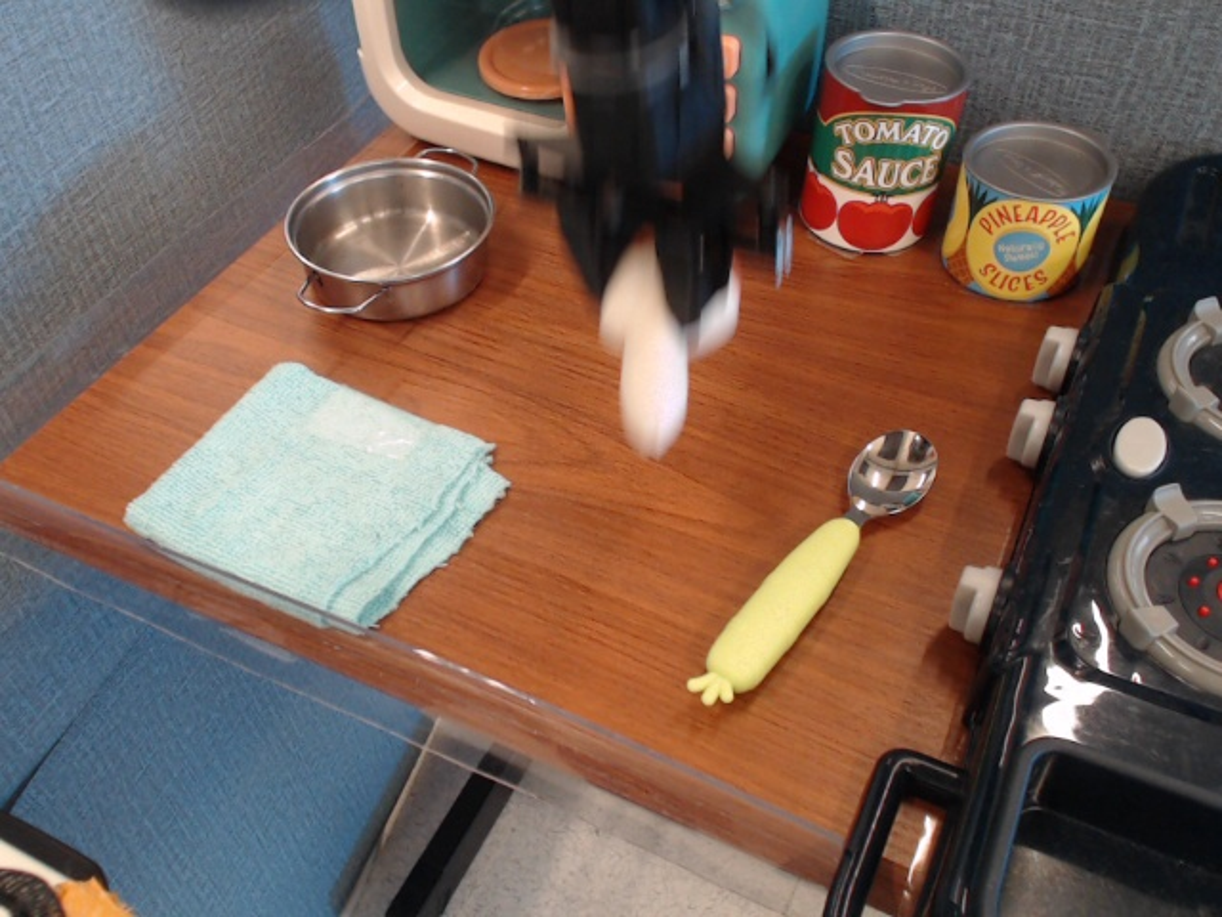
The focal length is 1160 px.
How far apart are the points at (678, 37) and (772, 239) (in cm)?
6.5
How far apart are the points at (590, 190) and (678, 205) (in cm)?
3.1
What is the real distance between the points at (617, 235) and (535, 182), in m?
0.035
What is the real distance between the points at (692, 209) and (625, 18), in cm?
6.3
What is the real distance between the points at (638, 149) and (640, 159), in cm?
0.3
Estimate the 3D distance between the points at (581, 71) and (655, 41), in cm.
2.3
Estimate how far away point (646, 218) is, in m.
0.382
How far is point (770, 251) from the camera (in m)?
0.358
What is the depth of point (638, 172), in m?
0.351
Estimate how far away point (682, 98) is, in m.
0.347
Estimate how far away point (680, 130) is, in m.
0.352
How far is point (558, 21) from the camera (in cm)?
32.2
